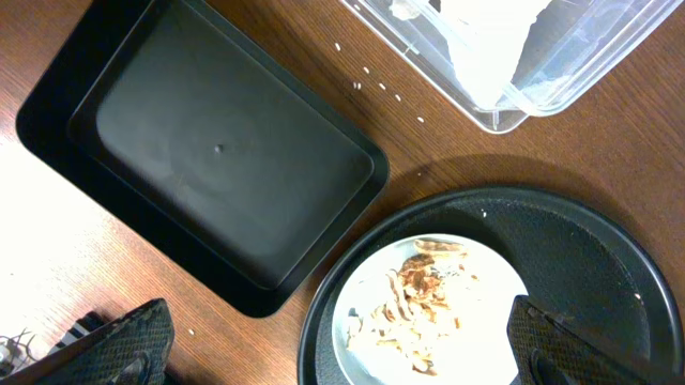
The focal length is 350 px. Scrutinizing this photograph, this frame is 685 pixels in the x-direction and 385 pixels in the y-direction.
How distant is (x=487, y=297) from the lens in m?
0.332

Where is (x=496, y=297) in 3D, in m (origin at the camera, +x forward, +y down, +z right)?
(0.331, 0.100, 0.146)

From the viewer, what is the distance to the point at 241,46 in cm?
30.9

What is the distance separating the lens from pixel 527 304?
8.8 centimetres

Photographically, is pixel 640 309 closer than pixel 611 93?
No

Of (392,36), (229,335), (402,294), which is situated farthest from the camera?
(229,335)

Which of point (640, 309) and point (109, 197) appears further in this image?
point (640, 309)

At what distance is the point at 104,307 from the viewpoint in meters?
0.348

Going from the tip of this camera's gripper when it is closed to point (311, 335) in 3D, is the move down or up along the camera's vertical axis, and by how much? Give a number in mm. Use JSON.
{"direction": "down", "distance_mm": 102}

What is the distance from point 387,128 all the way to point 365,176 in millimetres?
49

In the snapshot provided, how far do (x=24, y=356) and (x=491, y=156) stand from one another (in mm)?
508

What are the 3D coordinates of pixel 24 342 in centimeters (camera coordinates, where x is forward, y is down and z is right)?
(35.3, 15.3, -32.7)

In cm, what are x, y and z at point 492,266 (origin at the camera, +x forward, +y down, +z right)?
(32.4, 6.8, 13.9)

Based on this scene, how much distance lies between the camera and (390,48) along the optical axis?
311 millimetres

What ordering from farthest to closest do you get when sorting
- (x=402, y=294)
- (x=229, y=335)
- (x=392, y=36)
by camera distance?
(x=229, y=335)
(x=402, y=294)
(x=392, y=36)

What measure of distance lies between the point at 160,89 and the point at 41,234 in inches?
7.40

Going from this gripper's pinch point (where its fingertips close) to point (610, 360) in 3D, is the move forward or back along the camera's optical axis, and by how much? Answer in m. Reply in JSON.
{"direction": "back", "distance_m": 0.034}

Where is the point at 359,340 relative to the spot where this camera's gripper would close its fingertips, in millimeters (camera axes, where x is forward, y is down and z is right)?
(243, 110, 16)

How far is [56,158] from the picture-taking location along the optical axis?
0.306 m

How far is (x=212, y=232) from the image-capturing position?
33.6 cm

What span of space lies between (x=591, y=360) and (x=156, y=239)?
0.329 meters

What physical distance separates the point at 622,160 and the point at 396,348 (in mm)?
278

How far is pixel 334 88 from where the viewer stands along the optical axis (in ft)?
1.039

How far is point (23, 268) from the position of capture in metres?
0.342

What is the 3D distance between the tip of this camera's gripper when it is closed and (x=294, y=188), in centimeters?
24.1

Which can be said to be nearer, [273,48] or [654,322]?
[273,48]

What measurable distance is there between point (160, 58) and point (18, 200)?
0.646ft
